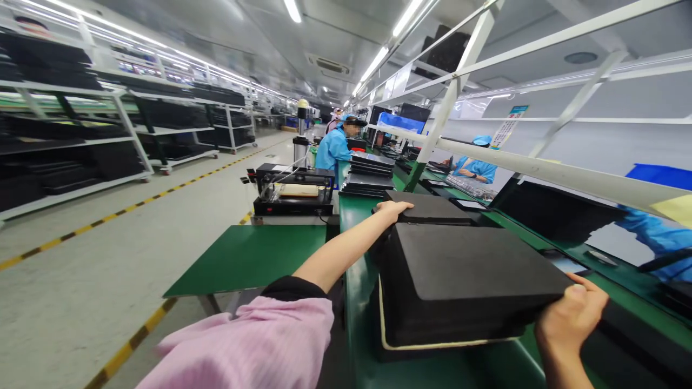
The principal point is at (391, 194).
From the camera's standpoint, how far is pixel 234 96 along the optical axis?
255.6 centimetres

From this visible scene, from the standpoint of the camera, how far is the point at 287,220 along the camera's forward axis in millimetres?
964

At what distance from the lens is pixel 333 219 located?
3.302ft

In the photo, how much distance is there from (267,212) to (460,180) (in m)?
1.531

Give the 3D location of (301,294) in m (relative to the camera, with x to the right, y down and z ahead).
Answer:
(-0.093, 0.138, 0.178)

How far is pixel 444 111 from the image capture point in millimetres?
683

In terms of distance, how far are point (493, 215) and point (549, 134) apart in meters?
0.673

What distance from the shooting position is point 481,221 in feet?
3.435

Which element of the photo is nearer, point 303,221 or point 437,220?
point 437,220

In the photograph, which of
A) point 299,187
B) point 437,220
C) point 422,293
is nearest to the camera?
point 422,293

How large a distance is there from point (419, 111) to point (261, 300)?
8.186ft

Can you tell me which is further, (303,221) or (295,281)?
(303,221)

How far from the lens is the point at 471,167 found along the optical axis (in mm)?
2144

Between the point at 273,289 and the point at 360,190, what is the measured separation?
787mm

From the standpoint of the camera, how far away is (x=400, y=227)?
0.292m

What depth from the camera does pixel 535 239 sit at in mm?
896

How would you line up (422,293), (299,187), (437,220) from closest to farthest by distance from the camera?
(422,293) → (437,220) → (299,187)

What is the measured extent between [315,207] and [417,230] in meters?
0.808

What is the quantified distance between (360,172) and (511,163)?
76.3cm

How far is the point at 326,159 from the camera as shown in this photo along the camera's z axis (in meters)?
1.630

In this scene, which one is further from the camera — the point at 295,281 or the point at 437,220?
the point at 437,220

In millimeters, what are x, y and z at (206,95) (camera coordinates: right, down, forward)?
(-2364, -1672, 2186)

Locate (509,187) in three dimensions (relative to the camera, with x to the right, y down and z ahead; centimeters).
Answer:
(82.8, -6.4, 119.5)
